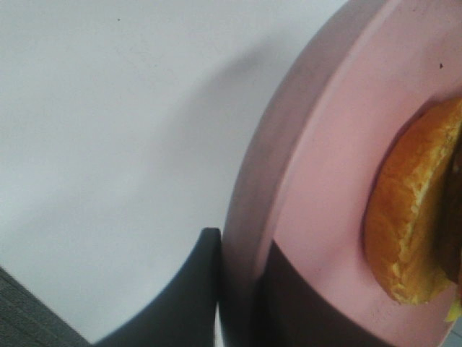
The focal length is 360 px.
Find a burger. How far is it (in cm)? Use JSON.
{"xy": [411, 217], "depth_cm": 14.4}
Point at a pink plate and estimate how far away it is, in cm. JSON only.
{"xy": [325, 166], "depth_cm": 13.3}
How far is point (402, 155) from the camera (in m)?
0.15
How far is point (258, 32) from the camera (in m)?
0.27
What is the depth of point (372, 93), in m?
0.14
